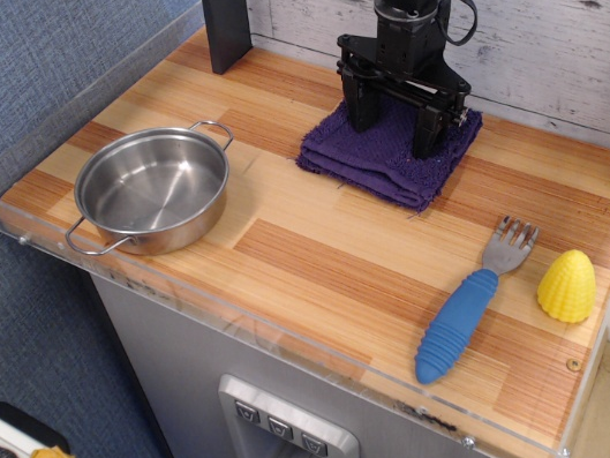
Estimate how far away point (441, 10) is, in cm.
45.1
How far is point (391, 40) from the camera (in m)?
0.448
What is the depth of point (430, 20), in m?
0.431
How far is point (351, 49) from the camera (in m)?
0.479
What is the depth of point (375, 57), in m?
0.473
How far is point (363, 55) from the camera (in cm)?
47.4
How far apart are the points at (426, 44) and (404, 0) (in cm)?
4.0
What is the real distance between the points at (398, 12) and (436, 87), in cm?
5.5
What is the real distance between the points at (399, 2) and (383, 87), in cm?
7.3
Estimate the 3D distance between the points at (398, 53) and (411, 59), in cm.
0.9
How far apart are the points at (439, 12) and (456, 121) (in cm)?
7.1
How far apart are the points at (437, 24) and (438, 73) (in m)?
0.031
